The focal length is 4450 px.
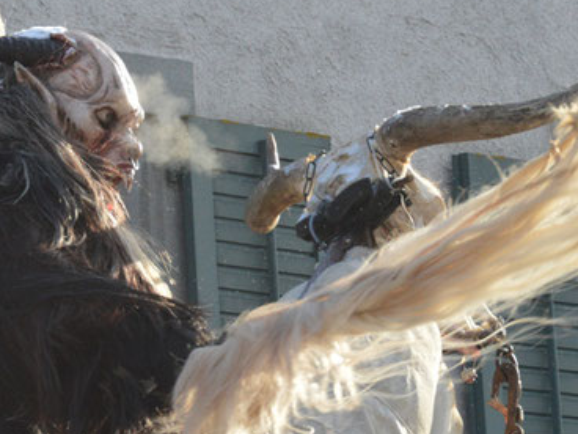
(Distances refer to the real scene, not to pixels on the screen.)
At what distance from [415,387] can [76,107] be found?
79 cm

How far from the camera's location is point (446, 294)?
232 inches

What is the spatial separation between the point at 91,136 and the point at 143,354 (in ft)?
2.94

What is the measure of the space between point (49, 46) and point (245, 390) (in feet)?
4.51

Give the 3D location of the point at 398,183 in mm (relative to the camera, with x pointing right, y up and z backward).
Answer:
(197, 61, -8027)

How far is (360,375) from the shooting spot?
6.21 metres

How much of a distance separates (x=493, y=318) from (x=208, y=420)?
703mm

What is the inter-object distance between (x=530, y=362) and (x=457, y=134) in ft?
16.8

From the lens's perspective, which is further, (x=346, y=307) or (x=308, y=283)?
(x=308, y=283)

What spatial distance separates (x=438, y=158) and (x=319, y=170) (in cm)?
479

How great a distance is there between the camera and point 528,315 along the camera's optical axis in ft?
40.2

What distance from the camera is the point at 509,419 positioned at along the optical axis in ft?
26.7

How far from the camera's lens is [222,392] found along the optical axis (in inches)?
238

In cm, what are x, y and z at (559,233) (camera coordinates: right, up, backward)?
(36, -2, -587)

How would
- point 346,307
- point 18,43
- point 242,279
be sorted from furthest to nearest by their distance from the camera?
point 242,279
point 18,43
point 346,307

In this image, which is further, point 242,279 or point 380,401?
point 242,279

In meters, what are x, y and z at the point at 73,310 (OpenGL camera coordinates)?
(-0.31, -0.13, -6.38)

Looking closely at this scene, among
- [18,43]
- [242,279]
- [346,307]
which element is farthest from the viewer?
[242,279]

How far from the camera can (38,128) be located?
697 centimetres

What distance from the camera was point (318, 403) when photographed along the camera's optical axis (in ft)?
20.0

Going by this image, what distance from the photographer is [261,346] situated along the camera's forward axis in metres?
6.01

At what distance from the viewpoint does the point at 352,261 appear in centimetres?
778

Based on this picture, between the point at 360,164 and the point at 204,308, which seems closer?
the point at 204,308
